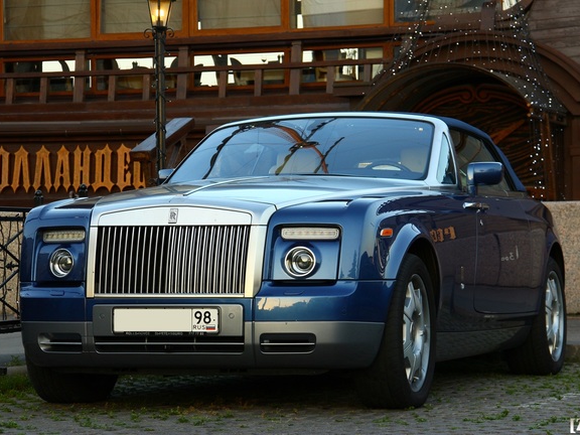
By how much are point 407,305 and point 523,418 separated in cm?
80

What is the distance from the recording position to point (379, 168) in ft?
27.6

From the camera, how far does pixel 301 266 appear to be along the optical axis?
276 inches

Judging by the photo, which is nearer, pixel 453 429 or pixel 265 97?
pixel 453 429

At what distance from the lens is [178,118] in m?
19.0

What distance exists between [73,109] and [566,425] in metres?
15.2

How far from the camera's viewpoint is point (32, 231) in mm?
7644

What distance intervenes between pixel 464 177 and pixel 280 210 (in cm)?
226

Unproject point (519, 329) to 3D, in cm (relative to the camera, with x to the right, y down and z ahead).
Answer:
(146, 71, 921)

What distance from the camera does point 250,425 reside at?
6.87 meters

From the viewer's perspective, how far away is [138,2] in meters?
22.8

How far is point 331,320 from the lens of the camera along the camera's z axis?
6.91 meters

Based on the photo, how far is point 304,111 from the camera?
63.9 ft

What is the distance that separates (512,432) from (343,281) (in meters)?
1.07

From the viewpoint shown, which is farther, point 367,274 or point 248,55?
point 248,55

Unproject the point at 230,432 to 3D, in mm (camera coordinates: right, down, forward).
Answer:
(-273, 981, 6617)

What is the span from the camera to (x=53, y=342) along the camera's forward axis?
24.3ft

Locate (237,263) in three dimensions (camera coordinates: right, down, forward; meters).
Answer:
(-0.26, 0.22, 7.07)

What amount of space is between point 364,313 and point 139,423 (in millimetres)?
1221

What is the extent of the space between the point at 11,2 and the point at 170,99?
410 centimetres

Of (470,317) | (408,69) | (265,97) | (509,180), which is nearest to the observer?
(470,317)

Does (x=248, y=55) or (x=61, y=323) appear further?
(x=248, y=55)

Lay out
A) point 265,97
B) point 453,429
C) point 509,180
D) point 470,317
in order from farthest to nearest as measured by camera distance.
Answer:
point 265,97
point 509,180
point 470,317
point 453,429
